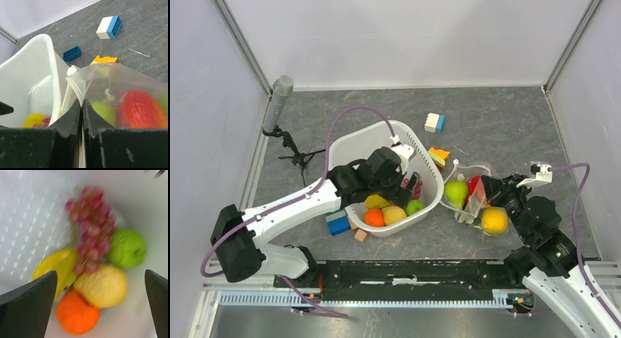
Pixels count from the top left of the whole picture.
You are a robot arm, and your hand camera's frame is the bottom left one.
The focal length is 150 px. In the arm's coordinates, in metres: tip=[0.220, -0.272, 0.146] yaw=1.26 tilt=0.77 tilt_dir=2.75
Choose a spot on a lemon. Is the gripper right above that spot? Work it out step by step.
Lemon: pixel (102, 285)
Spot straight below the gripper: (96, 261)
Gap right in the picture ≈ 0.008 m
Gap up in the picture ≈ -0.036 m
Picture right, in the arm's axes = (cos(yaw), sin(yaw)) = (cos(1.26), sin(1.26)) = (0.306, 0.952)
Picture up, in the arm's axes = (-sin(yaw), cos(yaw)) = (-0.952, 0.306)
Move = gap right * picture right + gap up * picture up = 0.008 * (0.306, 0.952) + (-0.036) * (-0.952, 0.306) = (0.037, -0.003) m
Goal = tip + move = (0.220, -0.272) + (0.037, -0.003) = (0.257, -0.275) m
Distance to move = sqrt(0.037^2 + (-0.003)^2) = 0.037 m
Lined up (within 0.02 m)? 0.037 >= 0.02, so no
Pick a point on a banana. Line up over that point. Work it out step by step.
Banana: pixel (55, 264)
Spot straight below the gripper: (96, 261)
Gap right in the picture ≈ -0.064 m
Gap up in the picture ≈ -0.007 m
Picture right, in the arm's axes = (cos(yaw), sin(yaw)) = (cos(1.26), sin(1.26)) = (0.306, 0.952)
Picture up, in the arm's axes = (-sin(yaw), cos(yaw)) = (-0.952, 0.306)
Move = gap right * picture right + gap up * picture up = -0.064 * (0.306, 0.952) + (-0.007) * (-0.952, 0.306) = (-0.013, -0.063) m
Goal = tip + move = (0.220, -0.272) + (-0.013, -0.063) = (0.207, -0.335) m
Distance to move = sqrt((-0.013)^2 + (-0.063)^2) = 0.064 m
Lined up to begin with (within 0.02 m)? 0.064 >= 0.02, so no
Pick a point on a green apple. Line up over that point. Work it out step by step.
Green apple: pixel (126, 247)
Spot straight below the gripper: (96, 261)
Gap right in the picture ≈ 0.044 m
Gap up in the picture ≈ 0.019 m
Picture right, in the arm's axes = (cos(yaw), sin(yaw)) = (cos(1.26), sin(1.26)) = (0.306, 0.952)
Picture up, in the arm's axes = (-sin(yaw), cos(yaw)) = (-0.952, 0.306)
Move = gap right * picture right + gap up * picture up = 0.044 * (0.306, 0.952) + 0.019 * (-0.952, 0.306) = (-0.005, 0.048) m
Goal = tip + move = (0.220, -0.272) + (-0.005, 0.048) = (0.215, -0.224) m
Distance to move = sqrt((-0.005)^2 + 0.048^2) = 0.048 m
Lined up to begin with (within 0.02 m)? 0.048 >= 0.02, so no
